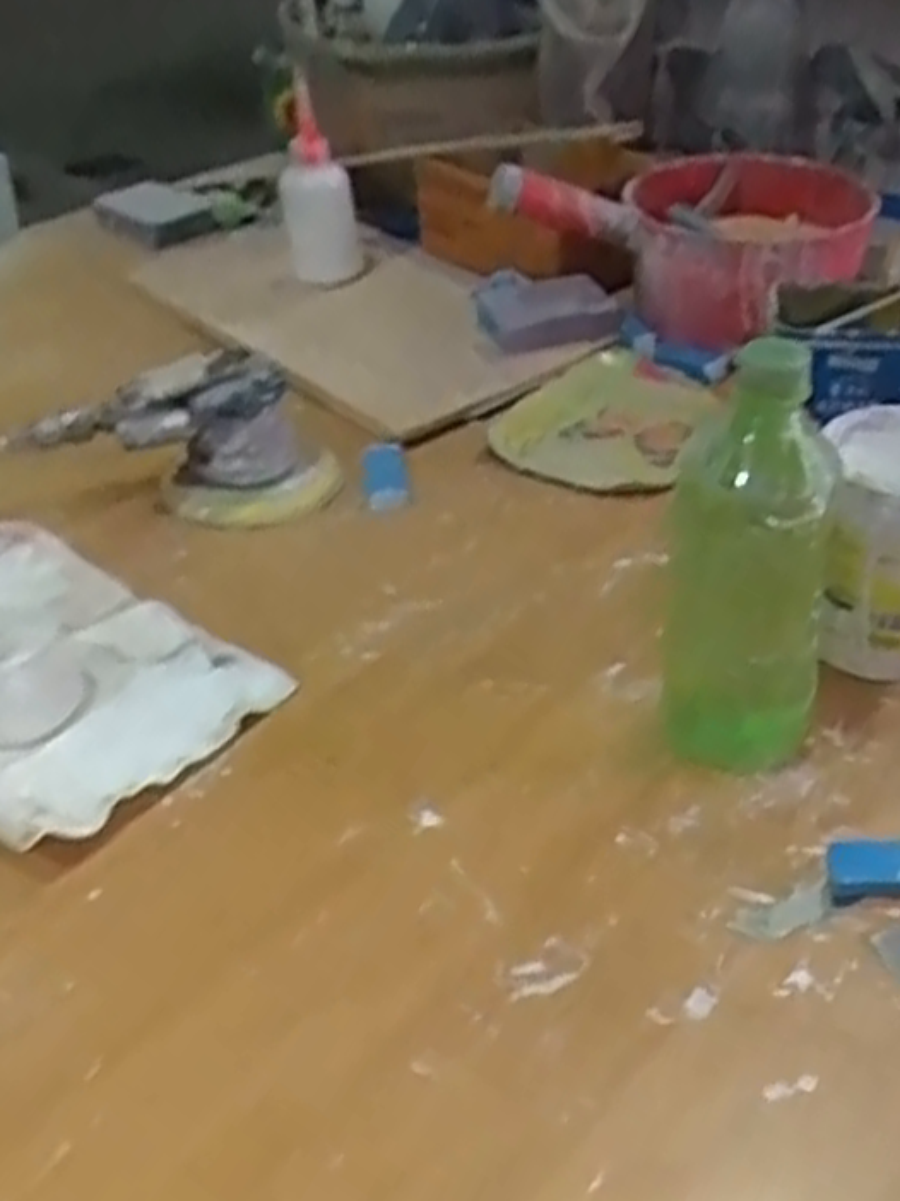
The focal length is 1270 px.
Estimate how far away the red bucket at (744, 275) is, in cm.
102.7
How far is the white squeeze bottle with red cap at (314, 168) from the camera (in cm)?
104.2
